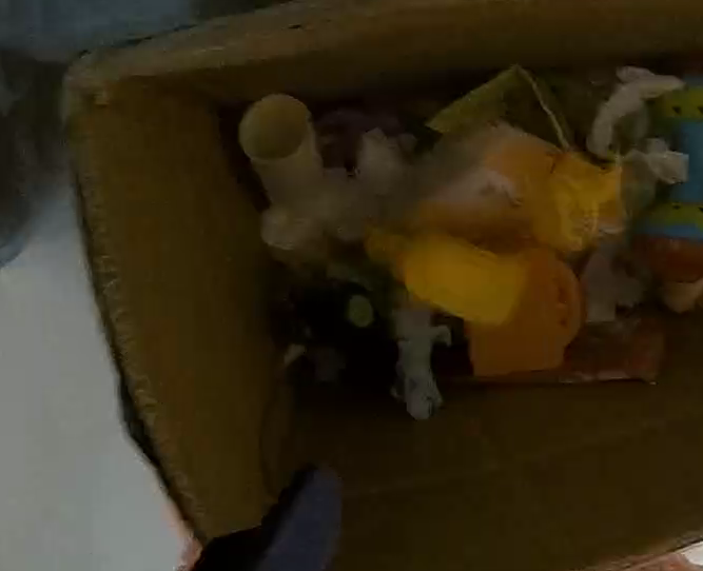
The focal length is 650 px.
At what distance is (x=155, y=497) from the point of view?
1.867 feet

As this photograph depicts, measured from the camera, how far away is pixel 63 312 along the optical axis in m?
0.54

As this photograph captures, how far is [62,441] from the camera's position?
560 millimetres

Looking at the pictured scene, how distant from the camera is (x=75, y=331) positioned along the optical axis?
54.3 centimetres

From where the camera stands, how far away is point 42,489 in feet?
1.86

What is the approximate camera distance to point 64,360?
0.55m
